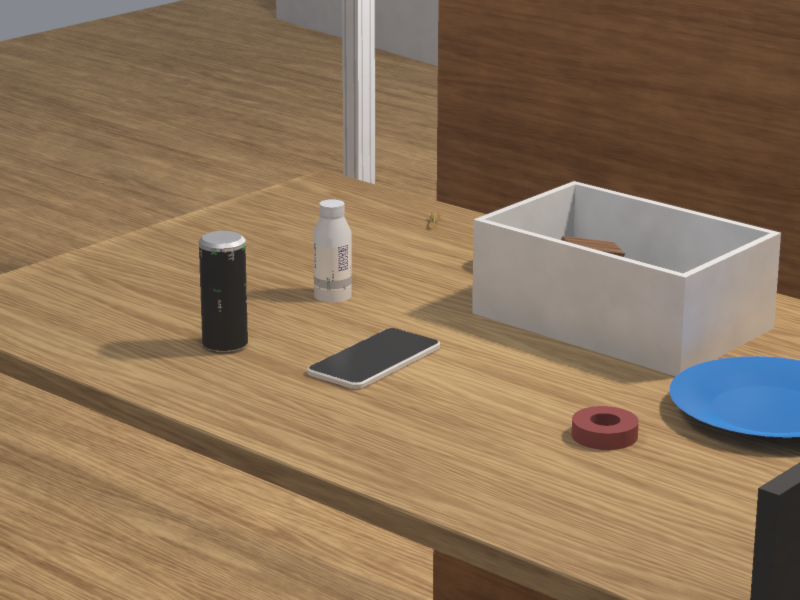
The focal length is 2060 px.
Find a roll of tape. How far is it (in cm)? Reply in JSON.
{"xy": [605, 428], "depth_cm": 213.4}
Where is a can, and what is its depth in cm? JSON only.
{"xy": [223, 291], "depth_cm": 233.9}
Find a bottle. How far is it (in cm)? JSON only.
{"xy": [332, 254], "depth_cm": 250.2}
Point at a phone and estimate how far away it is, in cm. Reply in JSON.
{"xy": [373, 358], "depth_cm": 233.7}
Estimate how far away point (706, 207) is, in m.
2.935
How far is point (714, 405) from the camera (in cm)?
222.6
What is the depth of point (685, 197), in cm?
295.5
